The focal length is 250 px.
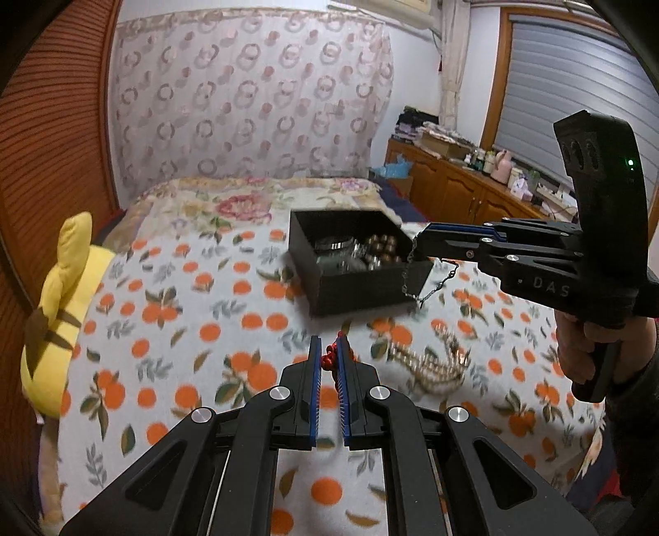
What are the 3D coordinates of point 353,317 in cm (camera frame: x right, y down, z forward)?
(2.5, 3.7, 25.6)

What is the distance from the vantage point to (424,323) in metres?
0.261

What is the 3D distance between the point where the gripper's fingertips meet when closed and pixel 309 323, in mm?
114

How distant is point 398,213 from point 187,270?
110.2cm

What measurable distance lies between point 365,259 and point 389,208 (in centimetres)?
99.4

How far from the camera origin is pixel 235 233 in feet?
1.147

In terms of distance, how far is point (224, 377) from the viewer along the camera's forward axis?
18.3 cm

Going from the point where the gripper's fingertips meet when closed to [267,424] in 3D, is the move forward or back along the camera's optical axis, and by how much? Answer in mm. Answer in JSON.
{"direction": "back", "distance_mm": 70}

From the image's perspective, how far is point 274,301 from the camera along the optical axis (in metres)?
0.258

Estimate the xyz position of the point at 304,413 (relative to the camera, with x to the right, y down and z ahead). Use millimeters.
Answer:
(-8, 41, 70)

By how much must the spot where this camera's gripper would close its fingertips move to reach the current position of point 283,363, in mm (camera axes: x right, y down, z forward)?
(-38, 35, 74)

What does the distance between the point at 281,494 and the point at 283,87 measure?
7.135 ft

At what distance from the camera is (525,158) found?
1276mm

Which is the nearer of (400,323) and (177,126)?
(400,323)

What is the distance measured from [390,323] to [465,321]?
0.102m

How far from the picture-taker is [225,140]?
1648 mm

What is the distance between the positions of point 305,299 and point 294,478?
0.577 feet

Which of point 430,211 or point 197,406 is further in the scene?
point 430,211

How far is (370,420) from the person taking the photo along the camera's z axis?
67 mm

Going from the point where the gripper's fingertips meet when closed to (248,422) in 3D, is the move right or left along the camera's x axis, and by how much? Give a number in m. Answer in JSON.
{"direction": "left", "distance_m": 0.022}

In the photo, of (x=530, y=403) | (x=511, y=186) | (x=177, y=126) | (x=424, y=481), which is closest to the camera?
(x=424, y=481)

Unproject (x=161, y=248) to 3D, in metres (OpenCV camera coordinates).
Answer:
(-0.238, -0.045, 0.300)

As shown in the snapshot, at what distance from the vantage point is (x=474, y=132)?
158.7 centimetres

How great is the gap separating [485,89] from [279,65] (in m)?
1.658

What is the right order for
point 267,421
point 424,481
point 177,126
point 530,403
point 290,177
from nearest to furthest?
point 424,481 < point 267,421 < point 530,403 < point 177,126 < point 290,177

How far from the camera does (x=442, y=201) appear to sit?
5.348ft

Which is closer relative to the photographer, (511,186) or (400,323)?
(400,323)
